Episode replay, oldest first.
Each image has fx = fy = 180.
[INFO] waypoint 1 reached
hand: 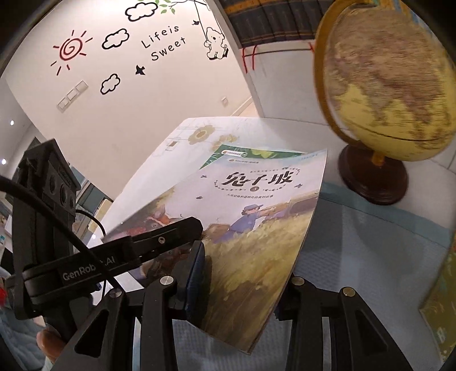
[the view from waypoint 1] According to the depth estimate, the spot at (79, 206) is 40.2 inches from the camera.
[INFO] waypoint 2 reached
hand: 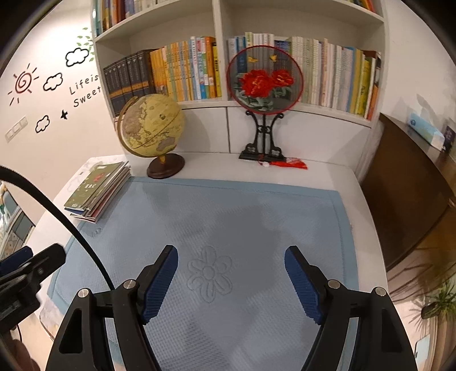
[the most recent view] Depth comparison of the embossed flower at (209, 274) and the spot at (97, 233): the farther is the spot at (97, 233).
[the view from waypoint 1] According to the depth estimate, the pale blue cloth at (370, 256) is 6.1 inches from the camera.
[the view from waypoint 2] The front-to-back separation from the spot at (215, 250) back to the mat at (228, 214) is 2.5 inches.
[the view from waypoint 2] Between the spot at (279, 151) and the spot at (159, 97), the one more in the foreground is the spot at (159, 97).
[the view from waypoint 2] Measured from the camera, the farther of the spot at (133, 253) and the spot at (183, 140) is the spot at (183, 140).
